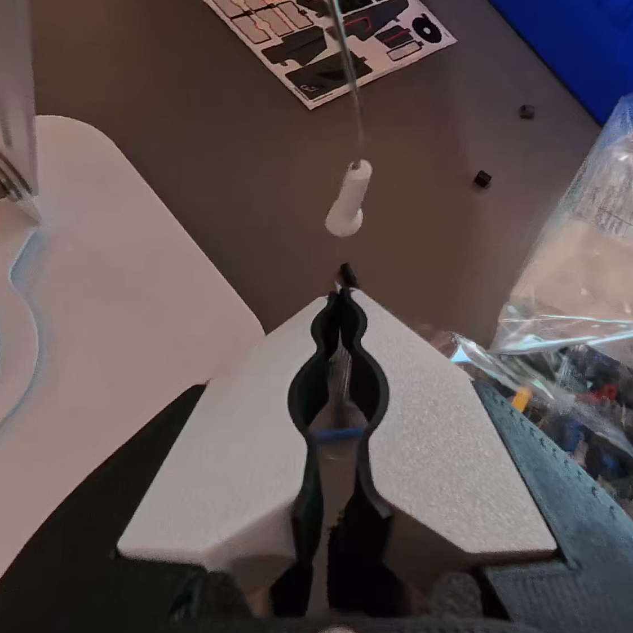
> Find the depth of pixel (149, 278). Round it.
Approximately 0.20 m
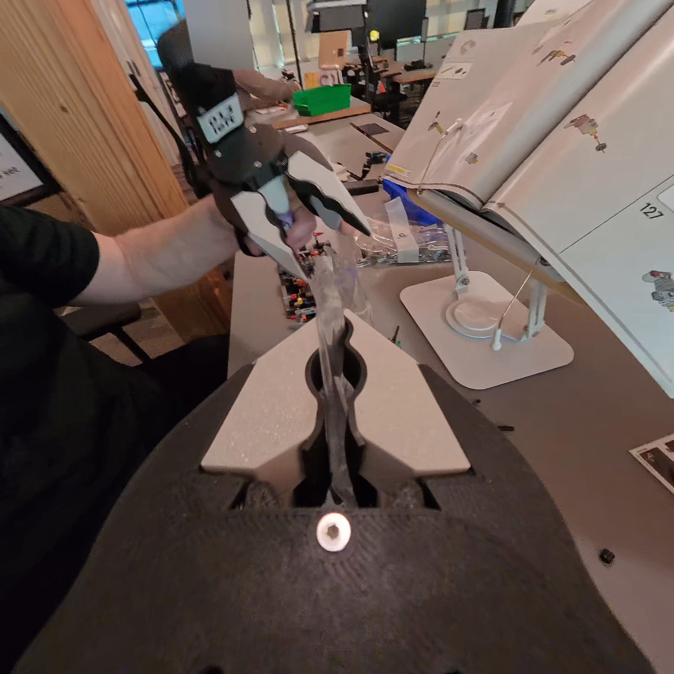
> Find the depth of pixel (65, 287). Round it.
Approximately 0.36 m
